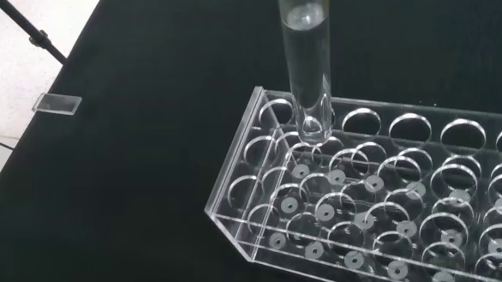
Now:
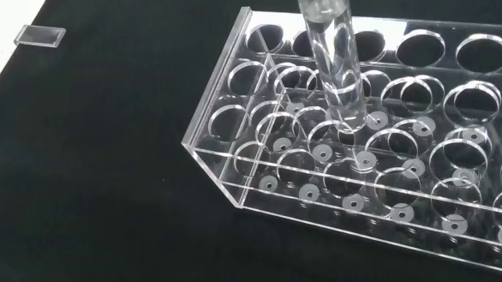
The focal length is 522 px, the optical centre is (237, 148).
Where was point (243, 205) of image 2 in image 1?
[254, 259]
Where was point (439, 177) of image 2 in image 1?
[428, 241]
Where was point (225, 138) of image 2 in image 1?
[240, 203]
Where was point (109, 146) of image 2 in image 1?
[127, 204]
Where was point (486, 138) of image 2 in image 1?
[469, 207]
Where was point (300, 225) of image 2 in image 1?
[306, 279]
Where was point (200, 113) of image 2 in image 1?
[220, 183]
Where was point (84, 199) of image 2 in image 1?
[105, 254]
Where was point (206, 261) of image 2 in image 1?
out of view
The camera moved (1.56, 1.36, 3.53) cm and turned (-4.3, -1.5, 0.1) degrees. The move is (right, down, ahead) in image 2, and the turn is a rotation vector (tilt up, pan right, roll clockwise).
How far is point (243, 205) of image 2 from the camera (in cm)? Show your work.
In image 1: (254, 259)
Lens distortion: small
With the camera's turn undone = (254, 259) rotated by (4.3, 1.5, -0.1) degrees = (268, 219)
Disparity in x = 268 - 243 = 25 px
Pixels from centre = 268 - 237 = 31 px
Depth = (focal length * move right - pixels from centre * move ahead) / disparity = (522 * 1.56 - 31 * 3.53) / 25 = (814.32 - 109.43) / 25 = 704.89 / 25 = 28.2 cm
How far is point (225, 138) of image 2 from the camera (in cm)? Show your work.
In image 1: (240, 203)
Lens distortion: small
With the camera's turn undone = (240, 203) rotated by (4.3, 1.5, -0.1) degrees = (254, 164)
Disparity in x = 254 - 225 = 29 px
Pixels from centre = 254 - 237 = 17 px
Depth = (focal length * move right - pixels from centre * move ahead) / disparity = (522 * 1.56 - 17 * 3.53) / 29 = (814.32 - 60.01) / 29 = 754.31 / 29 = 26.0 cm
